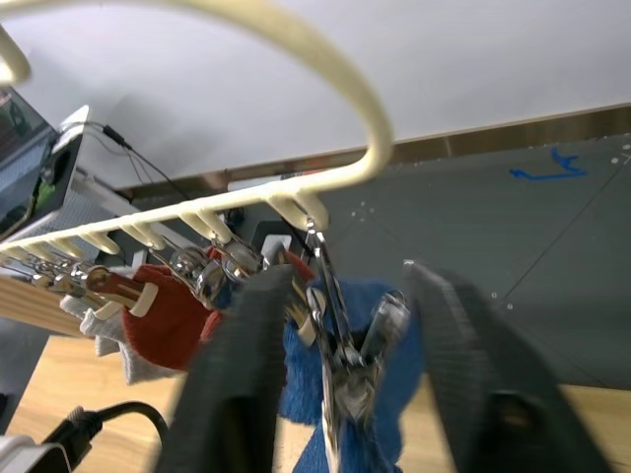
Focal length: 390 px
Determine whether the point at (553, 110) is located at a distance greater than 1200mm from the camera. Nope
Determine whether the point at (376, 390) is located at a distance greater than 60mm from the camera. Yep
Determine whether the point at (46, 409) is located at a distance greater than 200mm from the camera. Yep
